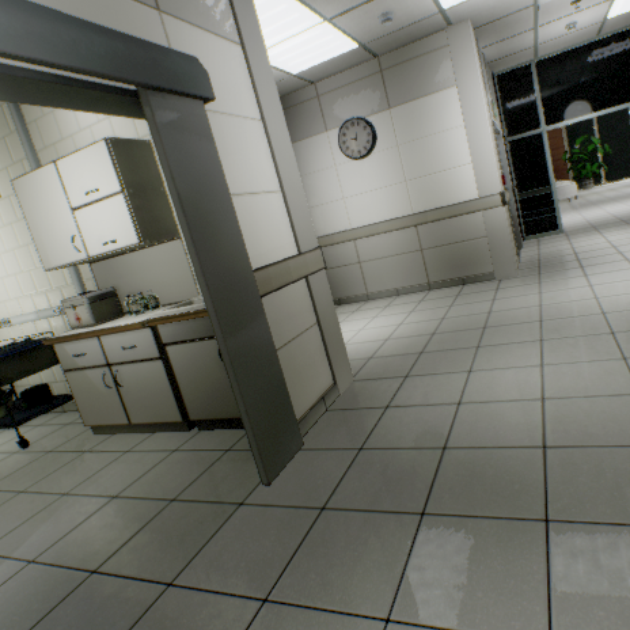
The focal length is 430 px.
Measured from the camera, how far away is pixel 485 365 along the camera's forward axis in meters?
3.17

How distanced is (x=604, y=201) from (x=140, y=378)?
1285 centimetres

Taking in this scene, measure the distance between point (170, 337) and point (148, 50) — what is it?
191cm

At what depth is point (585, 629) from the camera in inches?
48.7

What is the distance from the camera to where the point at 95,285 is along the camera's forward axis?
4.44 meters

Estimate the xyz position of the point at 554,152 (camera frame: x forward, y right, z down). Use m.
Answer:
(18.34, 10.90, -7.38)

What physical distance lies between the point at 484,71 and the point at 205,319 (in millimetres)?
5900

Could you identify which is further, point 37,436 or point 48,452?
point 37,436

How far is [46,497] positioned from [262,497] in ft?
5.71

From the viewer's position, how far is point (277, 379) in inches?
106

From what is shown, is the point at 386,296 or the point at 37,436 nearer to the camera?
the point at 37,436

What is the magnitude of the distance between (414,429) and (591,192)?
17330 mm

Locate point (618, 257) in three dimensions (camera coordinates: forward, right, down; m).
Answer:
(5.12, 3.87, -0.74)

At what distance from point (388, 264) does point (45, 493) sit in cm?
478

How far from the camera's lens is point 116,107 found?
85.5 inches

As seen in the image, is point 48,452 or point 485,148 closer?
point 48,452

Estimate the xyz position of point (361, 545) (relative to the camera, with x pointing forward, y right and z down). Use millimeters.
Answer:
(1843, 204, 948)

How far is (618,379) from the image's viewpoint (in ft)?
7.99

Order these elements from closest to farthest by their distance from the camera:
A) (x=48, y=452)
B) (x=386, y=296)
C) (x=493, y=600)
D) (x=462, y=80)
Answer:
(x=493, y=600)
(x=48, y=452)
(x=462, y=80)
(x=386, y=296)

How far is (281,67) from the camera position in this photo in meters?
5.27

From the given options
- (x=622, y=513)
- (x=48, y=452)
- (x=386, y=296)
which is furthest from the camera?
(x=386, y=296)

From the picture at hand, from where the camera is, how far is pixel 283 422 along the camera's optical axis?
8.76 ft

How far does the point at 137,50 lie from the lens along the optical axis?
6.62ft
